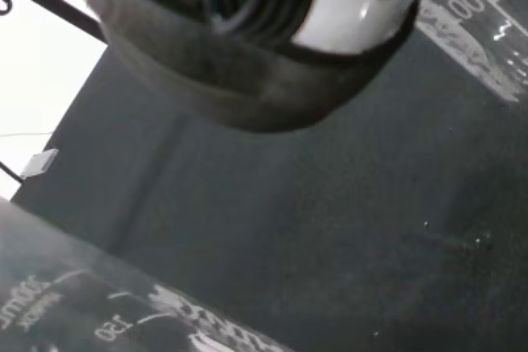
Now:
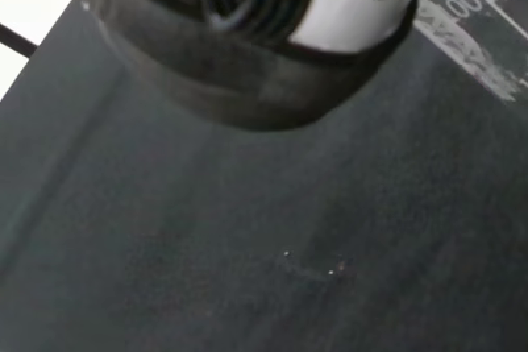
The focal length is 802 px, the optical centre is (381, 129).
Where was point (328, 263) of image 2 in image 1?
[473, 231]
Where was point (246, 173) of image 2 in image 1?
[371, 146]
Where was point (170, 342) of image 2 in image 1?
[312, 305]
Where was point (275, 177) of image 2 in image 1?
[404, 150]
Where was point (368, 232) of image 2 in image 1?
[514, 202]
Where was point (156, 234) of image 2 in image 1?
[279, 205]
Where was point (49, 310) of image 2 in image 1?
[174, 277]
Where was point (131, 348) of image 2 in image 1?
[269, 311]
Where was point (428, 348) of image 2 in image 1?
out of view
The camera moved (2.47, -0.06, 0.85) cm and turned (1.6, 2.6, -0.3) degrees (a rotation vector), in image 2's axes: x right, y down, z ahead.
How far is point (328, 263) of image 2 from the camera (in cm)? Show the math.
Match in image 1: (473, 231)
Lens distortion: small
With the camera's turn undone = (473, 231) rotated by (-1.6, -2.6, 0.3) degrees = (436, 254)
Parallax in x = 436 - 328 = 108 px
Pixels from centre = 436 - 381 = 55 px
Depth = (focal length · move right - pixels from centre · move ahead) / parallax = (802 · 2.47 - 55 · 0.85) / 108 = (1980.94 - 46.75) / 108 = 1934.19 / 108 = 17.9 cm
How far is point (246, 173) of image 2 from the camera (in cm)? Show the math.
Match in image 1: (371, 146)
Lens distortion: small
With the camera's turn undone = (371, 146) rotated by (-1.6, -2.6, 0.3) degrees = (334, 168)
Parallax in x = 334 - 246 = 88 px
Pixels from centre = 334 - 381 = -47 px
Depth = (focal length · move right - pixels from centre · move ahead) / parallax = (802 · 2.47 - (-47) · 0.85) / 88 = (1980.94 - (-39.95)) / 88 = 2020.89 / 88 = 23.0 cm
